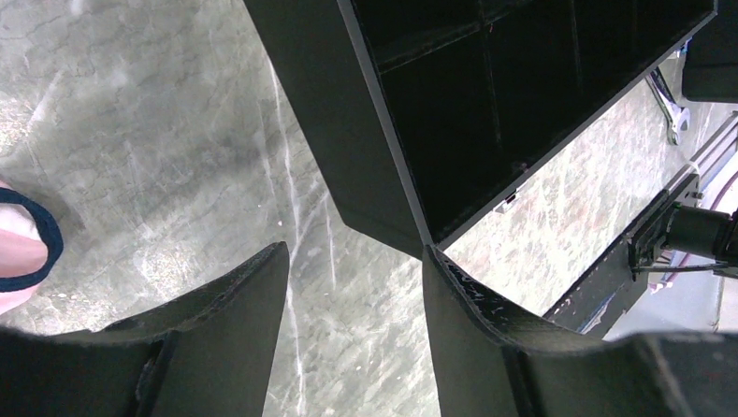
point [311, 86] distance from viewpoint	7.2 inches
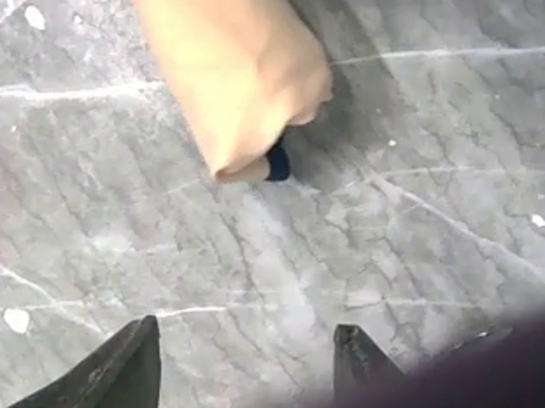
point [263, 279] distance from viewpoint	9.8 inches
